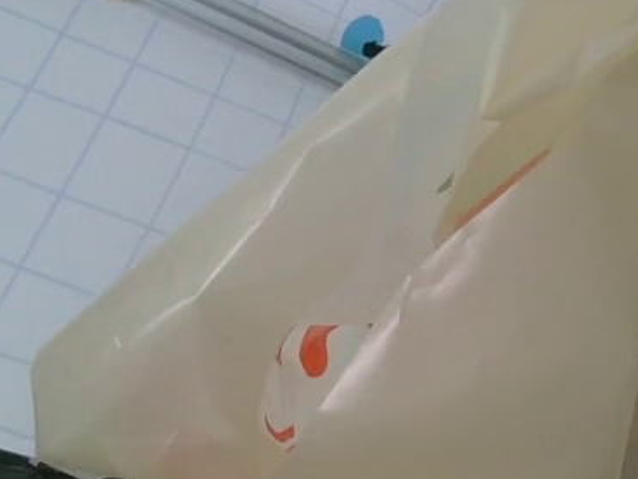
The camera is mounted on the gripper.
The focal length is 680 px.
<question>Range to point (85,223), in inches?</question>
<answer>26.8 inches</answer>
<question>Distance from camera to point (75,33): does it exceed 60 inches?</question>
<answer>no</answer>
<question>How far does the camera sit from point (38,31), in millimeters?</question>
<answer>725 millimeters</answer>
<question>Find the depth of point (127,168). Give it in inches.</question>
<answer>27.7 inches</answer>
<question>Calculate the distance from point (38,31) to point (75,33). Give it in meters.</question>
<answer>0.034 meters</answer>
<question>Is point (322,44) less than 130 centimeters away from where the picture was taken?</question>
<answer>yes</answer>
